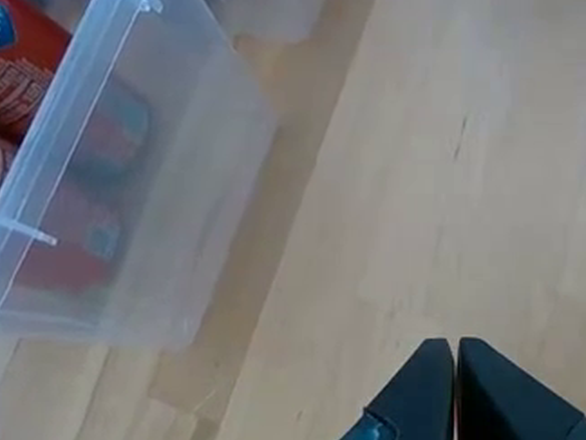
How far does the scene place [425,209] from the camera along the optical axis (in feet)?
0.959

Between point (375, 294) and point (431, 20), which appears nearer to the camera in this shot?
point (375, 294)

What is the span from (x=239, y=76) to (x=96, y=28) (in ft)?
0.342

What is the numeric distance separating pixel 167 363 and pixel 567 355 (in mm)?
201

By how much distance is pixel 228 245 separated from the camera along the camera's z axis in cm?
32.6

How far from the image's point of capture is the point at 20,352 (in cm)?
35.1

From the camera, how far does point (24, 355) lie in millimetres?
350

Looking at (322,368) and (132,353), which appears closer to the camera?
(322,368)

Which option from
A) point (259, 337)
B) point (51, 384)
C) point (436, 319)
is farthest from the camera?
point (51, 384)

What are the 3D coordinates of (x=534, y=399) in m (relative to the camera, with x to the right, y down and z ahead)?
(0.032, 0.024, 0.073)

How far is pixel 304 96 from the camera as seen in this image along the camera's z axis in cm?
34.1

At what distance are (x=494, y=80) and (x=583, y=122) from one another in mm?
51

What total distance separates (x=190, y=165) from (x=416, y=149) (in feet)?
0.375

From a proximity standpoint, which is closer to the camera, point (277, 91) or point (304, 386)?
point (304, 386)

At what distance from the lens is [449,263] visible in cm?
27.8

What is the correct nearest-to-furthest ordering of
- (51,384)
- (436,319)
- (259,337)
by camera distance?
(436,319), (259,337), (51,384)

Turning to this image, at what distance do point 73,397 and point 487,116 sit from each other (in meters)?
0.266

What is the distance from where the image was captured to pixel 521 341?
9.99 inches

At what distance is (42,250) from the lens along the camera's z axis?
22.4 cm

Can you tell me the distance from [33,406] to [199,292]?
0.373ft

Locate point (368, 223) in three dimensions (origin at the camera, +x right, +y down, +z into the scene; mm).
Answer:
(39, 2, 301)

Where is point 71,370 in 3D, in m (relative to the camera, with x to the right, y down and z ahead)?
(-0.120, 0.083, 0.335)

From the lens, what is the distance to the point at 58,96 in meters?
0.211
